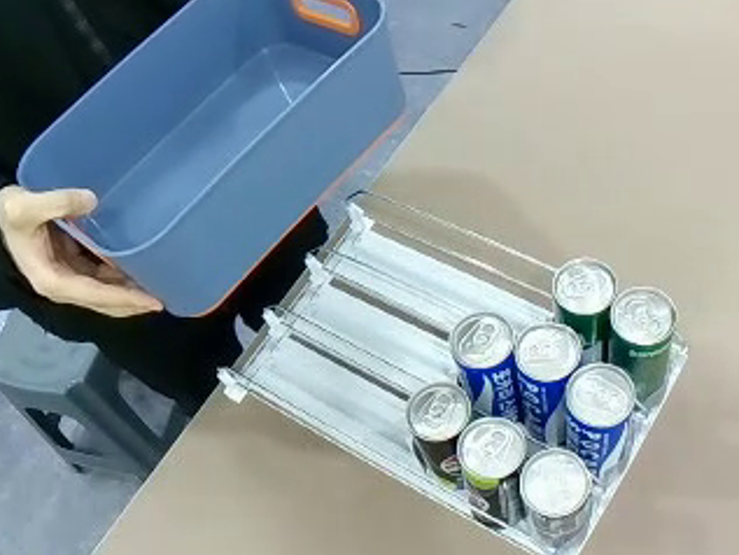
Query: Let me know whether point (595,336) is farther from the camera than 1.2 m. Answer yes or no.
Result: No.
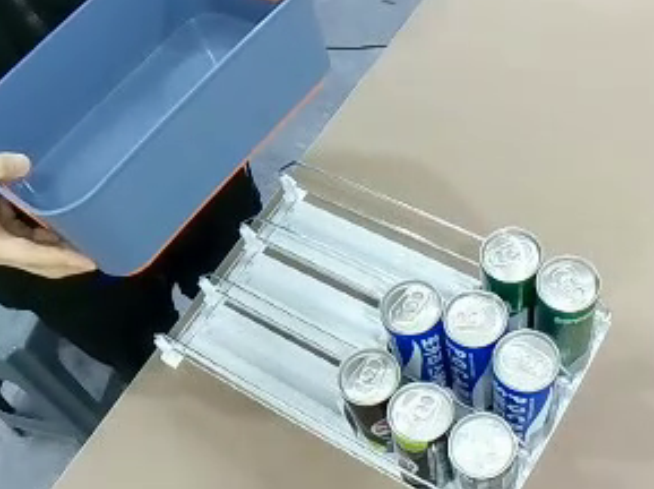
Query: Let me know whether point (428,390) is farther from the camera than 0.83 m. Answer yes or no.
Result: No.
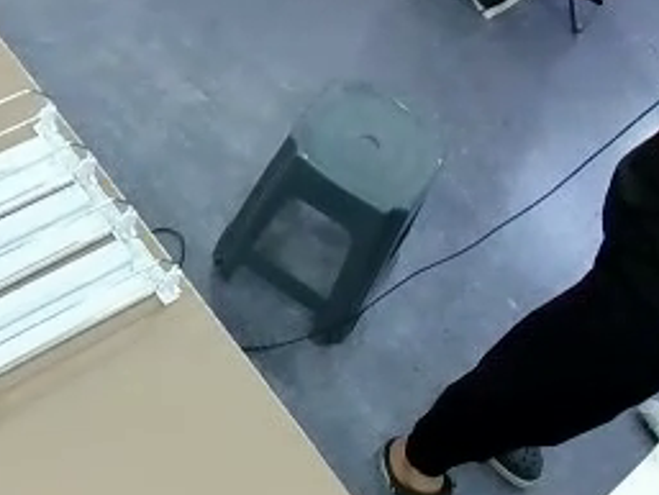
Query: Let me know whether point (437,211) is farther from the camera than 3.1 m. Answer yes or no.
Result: No.
